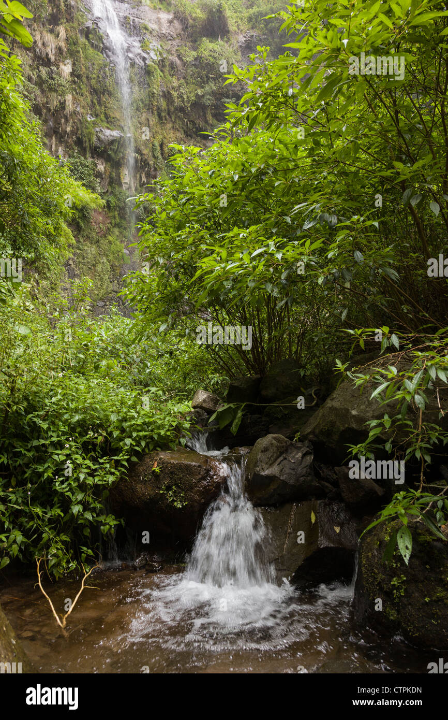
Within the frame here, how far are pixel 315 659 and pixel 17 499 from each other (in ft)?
10.4

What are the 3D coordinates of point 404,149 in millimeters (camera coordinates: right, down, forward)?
(1634, -1901, 3408)

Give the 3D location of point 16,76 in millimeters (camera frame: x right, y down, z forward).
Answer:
(-3553, -4836, 6449)

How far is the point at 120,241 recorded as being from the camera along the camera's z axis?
23.1 m

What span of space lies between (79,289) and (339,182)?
5.75m

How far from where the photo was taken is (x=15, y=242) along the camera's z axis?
8.08 metres

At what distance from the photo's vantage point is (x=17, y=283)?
18.7 feet

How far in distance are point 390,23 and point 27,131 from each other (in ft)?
27.5

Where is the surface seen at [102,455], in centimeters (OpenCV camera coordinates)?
(-150, 118, 467)

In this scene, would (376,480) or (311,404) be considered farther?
(311,404)

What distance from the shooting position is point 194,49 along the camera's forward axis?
1141 inches

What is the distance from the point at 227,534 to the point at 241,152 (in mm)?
4522

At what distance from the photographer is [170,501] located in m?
4.56

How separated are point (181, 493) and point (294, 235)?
324cm

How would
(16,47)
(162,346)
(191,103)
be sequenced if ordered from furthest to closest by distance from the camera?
(191,103), (16,47), (162,346)

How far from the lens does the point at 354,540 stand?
13.0 ft

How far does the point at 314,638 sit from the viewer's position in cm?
317

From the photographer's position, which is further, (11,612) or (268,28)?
(268,28)

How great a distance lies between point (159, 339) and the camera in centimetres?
587

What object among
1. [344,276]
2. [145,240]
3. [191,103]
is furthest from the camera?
[191,103]

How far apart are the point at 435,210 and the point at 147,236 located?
4.06m

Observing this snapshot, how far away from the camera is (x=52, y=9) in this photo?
20.9 metres
